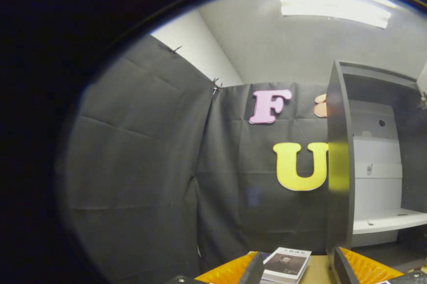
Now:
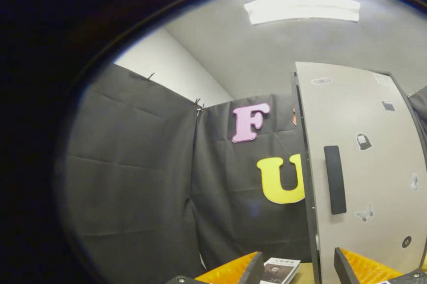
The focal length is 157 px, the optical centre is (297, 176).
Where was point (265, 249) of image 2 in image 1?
[271, 239]
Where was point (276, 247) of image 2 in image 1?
[283, 237]
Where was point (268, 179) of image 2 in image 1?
[284, 164]
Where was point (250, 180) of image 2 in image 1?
[263, 163]
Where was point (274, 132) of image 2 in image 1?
[293, 118]
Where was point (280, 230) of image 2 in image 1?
[289, 218]
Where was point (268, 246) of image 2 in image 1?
[274, 235]
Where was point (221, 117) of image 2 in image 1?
[240, 98]
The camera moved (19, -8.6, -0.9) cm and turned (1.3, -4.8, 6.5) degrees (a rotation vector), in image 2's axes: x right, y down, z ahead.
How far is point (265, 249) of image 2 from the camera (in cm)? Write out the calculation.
In image 1: (271, 239)
Lens distortion: too large to triangulate
Depth ≈ 102.2 cm
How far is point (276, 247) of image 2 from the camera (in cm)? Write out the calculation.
In image 1: (283, 237)
Lens distortion: too large to triangulate
Depth ≈ 101.6 cm
